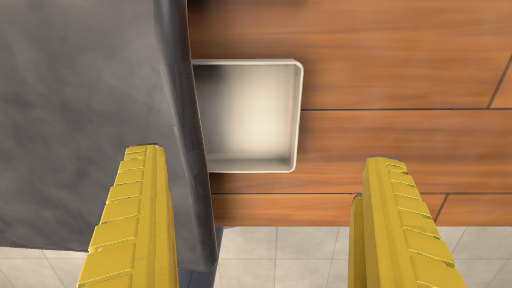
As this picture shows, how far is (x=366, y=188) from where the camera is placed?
0.112 meters

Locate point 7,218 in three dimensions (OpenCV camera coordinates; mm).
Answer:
(-339, 102, 299)

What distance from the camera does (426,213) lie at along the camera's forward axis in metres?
0.088

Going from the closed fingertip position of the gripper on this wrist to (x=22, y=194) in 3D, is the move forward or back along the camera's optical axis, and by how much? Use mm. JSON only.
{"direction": "forward", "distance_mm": 132}

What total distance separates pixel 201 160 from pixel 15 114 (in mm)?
192

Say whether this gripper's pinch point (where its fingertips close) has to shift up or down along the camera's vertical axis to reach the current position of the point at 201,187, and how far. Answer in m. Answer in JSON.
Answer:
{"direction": "down", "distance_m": 0.025}

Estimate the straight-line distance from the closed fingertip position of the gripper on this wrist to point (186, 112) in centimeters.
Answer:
9.6

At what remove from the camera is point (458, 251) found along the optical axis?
1480mm

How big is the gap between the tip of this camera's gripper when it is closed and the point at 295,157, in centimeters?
12.4

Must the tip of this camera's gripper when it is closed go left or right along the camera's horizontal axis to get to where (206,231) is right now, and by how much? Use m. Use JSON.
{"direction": "left", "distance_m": 0.065}

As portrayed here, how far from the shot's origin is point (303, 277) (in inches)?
63.51

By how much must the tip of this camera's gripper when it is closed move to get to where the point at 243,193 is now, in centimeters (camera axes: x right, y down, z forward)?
(-2.4, 5.2, 18.4)

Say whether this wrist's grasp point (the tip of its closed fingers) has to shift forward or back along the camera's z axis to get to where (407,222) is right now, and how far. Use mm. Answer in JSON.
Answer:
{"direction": "back", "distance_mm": 62}

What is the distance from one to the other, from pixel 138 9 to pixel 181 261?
0.931 ft

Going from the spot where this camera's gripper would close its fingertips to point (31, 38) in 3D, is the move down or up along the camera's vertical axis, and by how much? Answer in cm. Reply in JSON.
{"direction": "up", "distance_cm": 10.7}

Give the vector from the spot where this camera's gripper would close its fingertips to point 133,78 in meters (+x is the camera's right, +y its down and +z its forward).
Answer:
(-0.105, -0.075, 0.033)

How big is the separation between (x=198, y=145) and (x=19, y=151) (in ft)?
0.696

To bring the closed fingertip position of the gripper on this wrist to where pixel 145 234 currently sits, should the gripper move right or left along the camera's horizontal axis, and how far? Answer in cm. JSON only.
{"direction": "left", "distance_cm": 4.1}

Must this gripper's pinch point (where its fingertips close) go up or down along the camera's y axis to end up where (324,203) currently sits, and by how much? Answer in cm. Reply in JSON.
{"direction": "down", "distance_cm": 6.9}

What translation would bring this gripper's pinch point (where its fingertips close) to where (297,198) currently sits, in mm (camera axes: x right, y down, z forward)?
(58, 61, 188)
